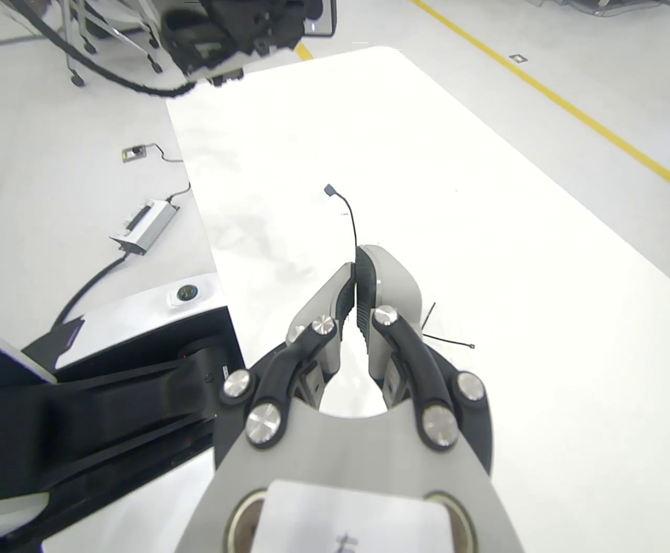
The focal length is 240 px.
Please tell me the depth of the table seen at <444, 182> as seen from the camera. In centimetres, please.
42.1
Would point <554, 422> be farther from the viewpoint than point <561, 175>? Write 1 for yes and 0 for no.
0
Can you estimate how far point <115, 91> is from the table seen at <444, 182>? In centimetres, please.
243.4
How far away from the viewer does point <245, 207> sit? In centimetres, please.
38.8
